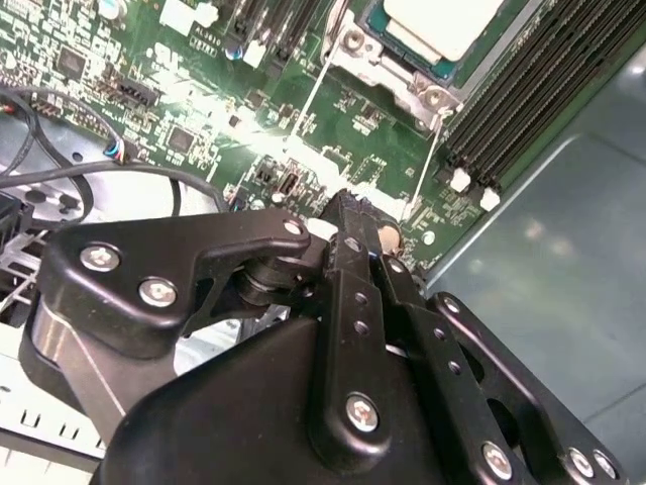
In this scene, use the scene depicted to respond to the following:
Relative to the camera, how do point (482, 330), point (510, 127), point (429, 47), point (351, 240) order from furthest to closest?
1. point (510, 127)
2. point (429, 47)
3. point (351, 240)
4. point (482, 330)

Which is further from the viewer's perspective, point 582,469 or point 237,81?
point 237,81

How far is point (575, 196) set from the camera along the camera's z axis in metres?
0.18

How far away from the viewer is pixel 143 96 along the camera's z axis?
7.62 inches

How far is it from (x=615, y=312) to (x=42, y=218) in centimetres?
28.1

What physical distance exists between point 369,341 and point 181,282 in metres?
0.04

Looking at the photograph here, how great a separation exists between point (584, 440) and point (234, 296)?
0.09 m

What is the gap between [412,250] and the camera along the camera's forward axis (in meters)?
0.24

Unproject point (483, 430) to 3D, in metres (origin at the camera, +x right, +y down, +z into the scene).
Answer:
(0.029, 0.034, 0.071)

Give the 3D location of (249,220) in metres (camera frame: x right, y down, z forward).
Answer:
(-0.019, -0.005, 0.107)

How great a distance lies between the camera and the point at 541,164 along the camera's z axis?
0.674 feet

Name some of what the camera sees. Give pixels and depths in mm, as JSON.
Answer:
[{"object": "cpu", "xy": [445, 23], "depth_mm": 170}, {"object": "board", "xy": [202, 121], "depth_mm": 201}]

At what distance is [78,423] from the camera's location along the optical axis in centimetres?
20.0

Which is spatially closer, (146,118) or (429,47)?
(429,47)

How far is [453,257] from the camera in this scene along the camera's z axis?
9.31 inches

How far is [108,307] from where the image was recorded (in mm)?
63

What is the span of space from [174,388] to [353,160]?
17.0 cm

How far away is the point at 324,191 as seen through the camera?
22.1 cm
